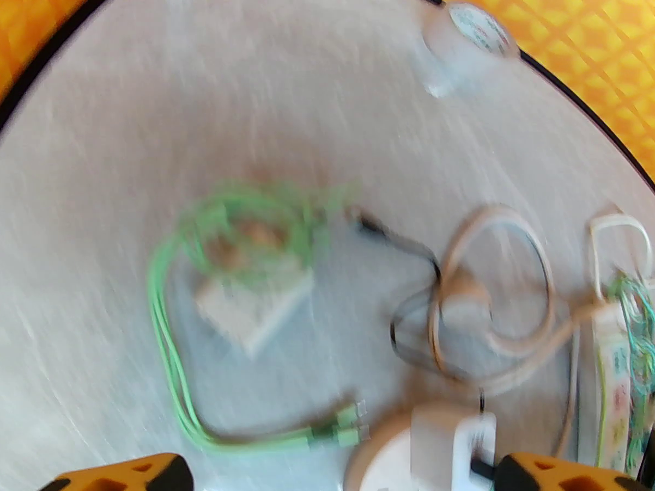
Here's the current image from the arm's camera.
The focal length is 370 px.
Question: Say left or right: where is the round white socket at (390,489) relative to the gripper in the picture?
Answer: Right.

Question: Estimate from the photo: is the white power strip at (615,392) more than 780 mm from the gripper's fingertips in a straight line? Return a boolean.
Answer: False

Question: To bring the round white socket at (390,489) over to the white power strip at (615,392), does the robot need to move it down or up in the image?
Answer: Up.

